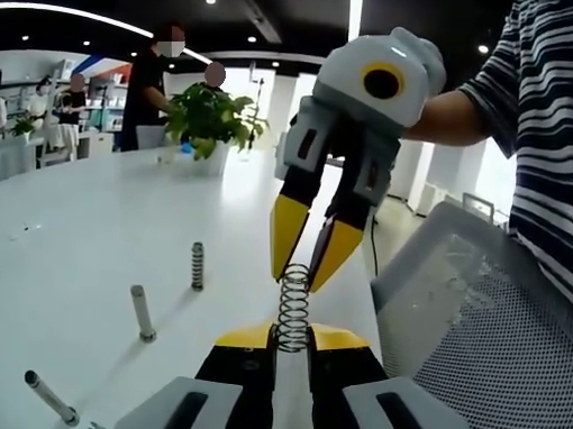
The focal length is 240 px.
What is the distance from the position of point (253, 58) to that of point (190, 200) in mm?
4539

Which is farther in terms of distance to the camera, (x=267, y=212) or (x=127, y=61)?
(x=127, y=61)

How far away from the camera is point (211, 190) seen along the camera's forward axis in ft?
2.121

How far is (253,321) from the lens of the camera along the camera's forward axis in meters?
0.226

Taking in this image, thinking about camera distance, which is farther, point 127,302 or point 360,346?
point 127,302

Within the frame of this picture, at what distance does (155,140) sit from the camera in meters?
1.205

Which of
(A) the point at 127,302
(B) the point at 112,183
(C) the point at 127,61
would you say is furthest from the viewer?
(C) the point at 127,61

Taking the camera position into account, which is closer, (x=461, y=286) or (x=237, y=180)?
(x=461, y=286)

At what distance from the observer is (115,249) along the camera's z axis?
27.7 centimetres

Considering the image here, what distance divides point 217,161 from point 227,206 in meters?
0.293

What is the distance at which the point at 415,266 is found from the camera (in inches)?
11.54

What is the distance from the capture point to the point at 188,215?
45.0 centimetres

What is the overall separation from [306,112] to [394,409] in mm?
171

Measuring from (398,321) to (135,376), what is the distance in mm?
308

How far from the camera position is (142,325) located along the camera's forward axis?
6.30 inches

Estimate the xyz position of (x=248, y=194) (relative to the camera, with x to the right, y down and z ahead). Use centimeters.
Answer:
(-10.6, -5.6, 66.3)

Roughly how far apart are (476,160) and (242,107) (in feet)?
13.055

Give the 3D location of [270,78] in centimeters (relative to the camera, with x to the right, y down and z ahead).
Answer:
(-29.7, -261.9, 400.8)

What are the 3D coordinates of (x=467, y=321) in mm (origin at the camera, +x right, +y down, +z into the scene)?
(194, 111, 178)

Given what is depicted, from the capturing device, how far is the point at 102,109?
2.691m

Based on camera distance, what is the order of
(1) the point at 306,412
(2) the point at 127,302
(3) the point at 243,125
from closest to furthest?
(1) the point at 306,412
(2) the point at 127,302
(3) the point at 243,125

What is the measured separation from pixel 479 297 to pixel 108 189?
0.777 m

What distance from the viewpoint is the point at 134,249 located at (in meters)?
0.293
